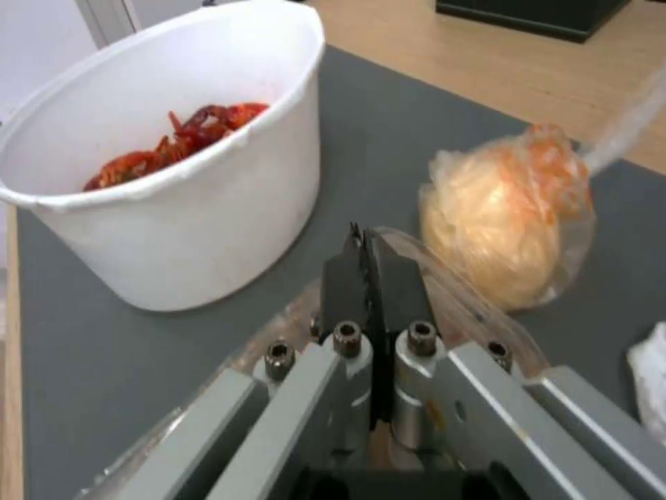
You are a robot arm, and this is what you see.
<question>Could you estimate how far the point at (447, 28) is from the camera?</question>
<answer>464mm</answer>
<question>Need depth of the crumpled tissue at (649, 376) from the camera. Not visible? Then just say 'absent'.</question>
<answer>153mm</answer>
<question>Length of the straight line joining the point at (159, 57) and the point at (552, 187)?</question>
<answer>343mm</answer>
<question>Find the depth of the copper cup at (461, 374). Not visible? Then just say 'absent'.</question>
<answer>absent</answer>
